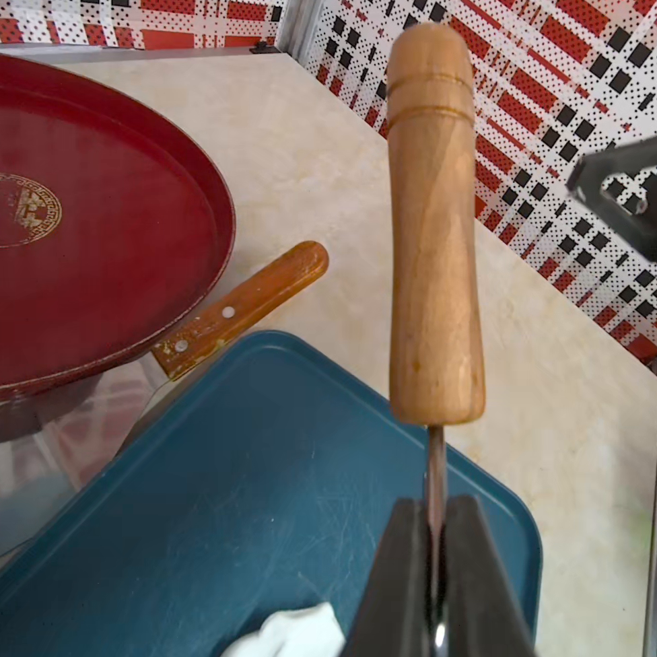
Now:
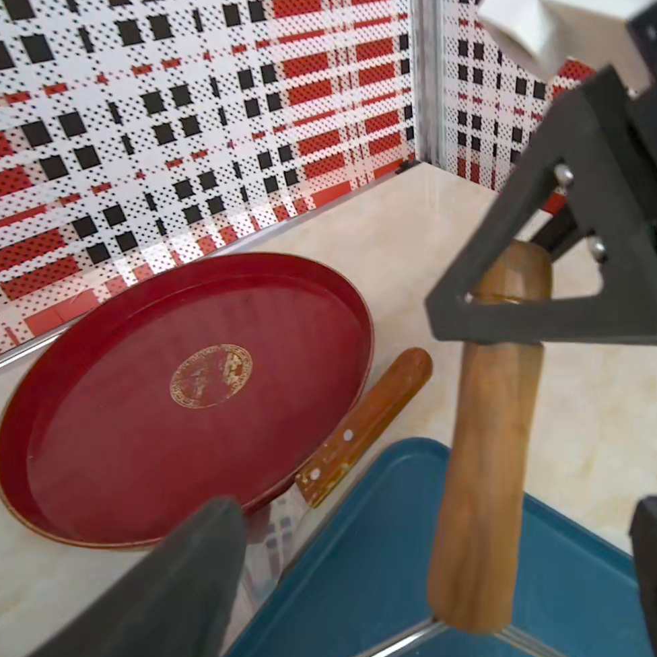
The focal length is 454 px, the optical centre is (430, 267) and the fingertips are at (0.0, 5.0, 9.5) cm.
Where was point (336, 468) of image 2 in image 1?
[210, 343]
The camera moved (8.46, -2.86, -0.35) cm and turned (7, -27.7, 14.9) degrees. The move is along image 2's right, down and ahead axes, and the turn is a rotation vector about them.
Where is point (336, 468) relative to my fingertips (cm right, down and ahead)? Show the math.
In image 1: (210, 343)
Lens distortion: small
Without the rotation = (210, 343) rotated by (-7, 27.7, -14.9) degrees = (471, 416)
Parallax in x = 471 − 336 = 135 px
Pixels from centre = 471 − 430 = 41 px
Depth = (focal length × move right − pixels from centre × move ahead) / parallax = (454 × 8.46 − 41 × (-0.35)) / 135 = (3840.84 − (-14.35)) / 135 = 3855.19 / 135 = 28.6 cm
Right of the camera ≈ -5.9 cm
Down from the camera ≈ 11.8 cm
From the fingertips = (right, down, depth) − fingertips = (-5.9, 11.8, 28.6) − (0.0, 5.0, 9.5) = (-5.9, 6.8, 19.1) cm
Would the fingertips close on that exact spot? no
